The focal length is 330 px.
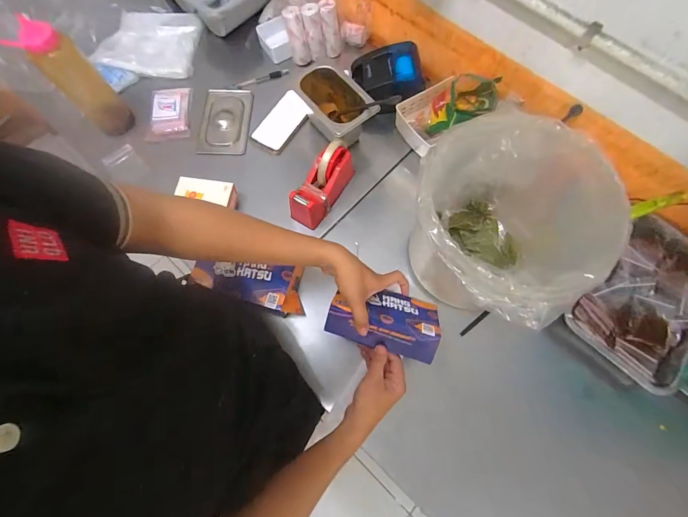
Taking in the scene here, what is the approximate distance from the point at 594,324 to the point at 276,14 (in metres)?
0.966

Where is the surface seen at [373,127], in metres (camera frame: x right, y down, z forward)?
(0.070, -0.316, 0.794)

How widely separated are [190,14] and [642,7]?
0.953 metres

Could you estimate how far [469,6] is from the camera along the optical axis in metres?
0.606

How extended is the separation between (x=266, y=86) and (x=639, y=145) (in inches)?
31.06

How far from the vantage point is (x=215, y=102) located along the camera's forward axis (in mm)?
780

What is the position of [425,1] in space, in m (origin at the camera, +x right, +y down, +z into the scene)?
(0.164, -0.518, 0.662)

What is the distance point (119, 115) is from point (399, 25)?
0.674 metres

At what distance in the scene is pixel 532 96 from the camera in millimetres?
648

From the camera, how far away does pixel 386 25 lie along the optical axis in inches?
30.66

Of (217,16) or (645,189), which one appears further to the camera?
(217,16)

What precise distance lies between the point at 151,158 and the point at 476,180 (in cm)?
68.3

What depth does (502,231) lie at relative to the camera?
654mm

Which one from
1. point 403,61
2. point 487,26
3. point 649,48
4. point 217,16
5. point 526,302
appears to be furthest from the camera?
point 217,16

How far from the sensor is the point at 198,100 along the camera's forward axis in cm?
78.7

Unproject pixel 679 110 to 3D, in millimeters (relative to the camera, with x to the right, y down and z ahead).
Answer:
(500, -221, 490)

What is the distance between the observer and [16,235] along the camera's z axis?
0.216 meters

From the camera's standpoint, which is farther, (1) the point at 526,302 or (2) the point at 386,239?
(2) the point at 386,239

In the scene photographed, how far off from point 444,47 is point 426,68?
68 mm

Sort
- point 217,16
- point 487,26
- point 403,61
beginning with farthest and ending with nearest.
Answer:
point 217,16
point 403,61
point 487,26

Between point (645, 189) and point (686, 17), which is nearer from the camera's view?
point (686, 17)

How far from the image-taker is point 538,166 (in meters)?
0.515

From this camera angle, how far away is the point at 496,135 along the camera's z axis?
48.5 centimetres
